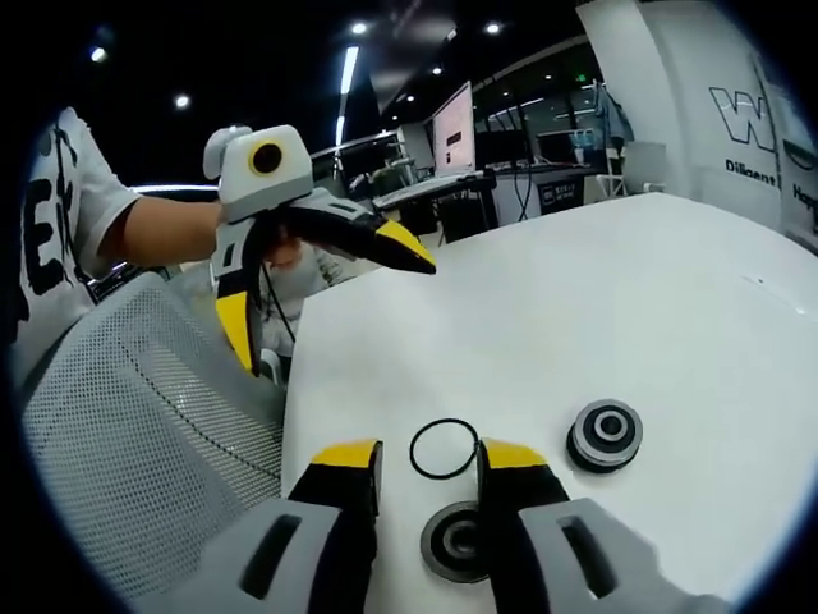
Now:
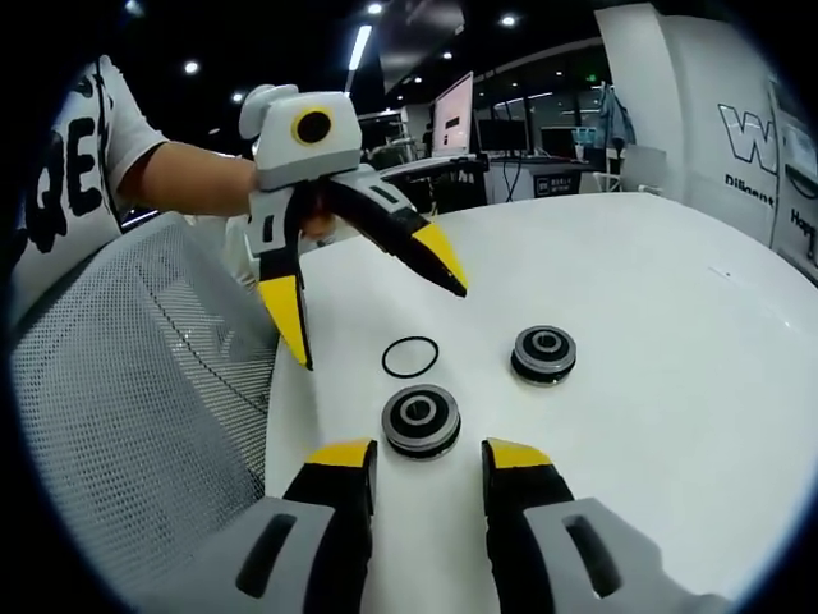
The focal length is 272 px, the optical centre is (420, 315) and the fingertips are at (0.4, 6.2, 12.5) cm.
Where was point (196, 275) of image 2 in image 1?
[182, 340]
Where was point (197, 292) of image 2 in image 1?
[185, 360]
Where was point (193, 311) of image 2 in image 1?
[183, 381]
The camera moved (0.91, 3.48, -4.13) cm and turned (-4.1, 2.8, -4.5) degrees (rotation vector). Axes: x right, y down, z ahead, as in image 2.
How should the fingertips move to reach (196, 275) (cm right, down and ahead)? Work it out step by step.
Match in image 1: (182, 340)
Lens distortion: too large to triangulate
Depth by eye ≈ 18.6 cm
Right of the camera ≈ -20.9 cm
Down from the camera ≈ -3.7 cm
Offset = (right, down, depth) − fingertips = (-20.9, -3.7, 18.6) − (0.4, 6.2, 12.5) = (-21.3, -9.9, 6.1) cm
Is that point where the fingertips would close? no
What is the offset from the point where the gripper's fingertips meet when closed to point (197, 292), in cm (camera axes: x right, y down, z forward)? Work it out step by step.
Match in image 1: (185, 360)
Lens distortion: too large to triangulate
Depth by eye ≈ 18.2 cm
Right of the camera ≈ -20.1 cm
Down from the camera ≈ -2.1 cm
Offset = (right, down, depth) − fingertips = (-20.1, -2.1, 18.2) − (0.4, 6.2, 12.5) = (-20.5, -8.3, 5.7) cm
Is that point where the fingertips would close? no
